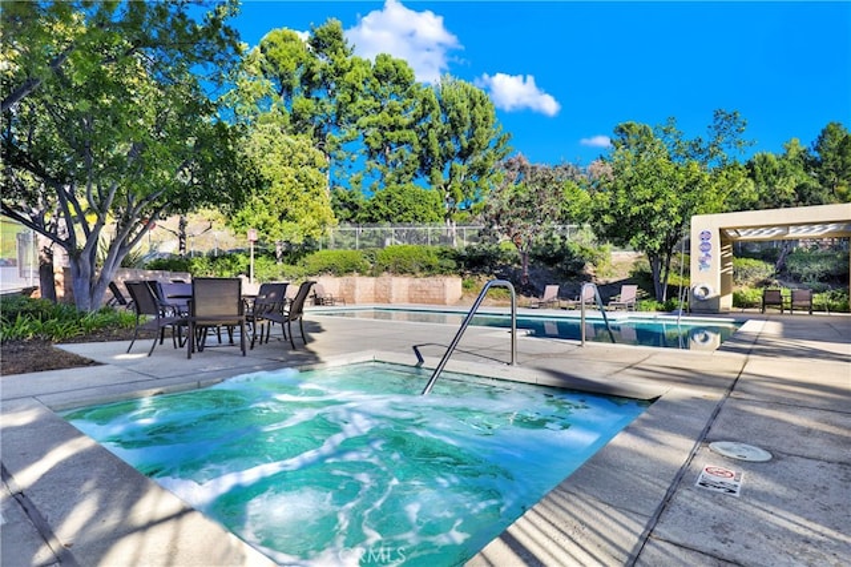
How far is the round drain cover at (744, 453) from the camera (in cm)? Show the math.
Opposite edges: (708, 444), (772, 459)
Real size ≈ 34.6 cm
Apparent size = √((772 - 708)² + (459 - 444)²) = 66 px
Focal length ≈ 490 px
Depth = focal length × real size / apparent size = 490 × 34.6 / 66 = 256.9 cm
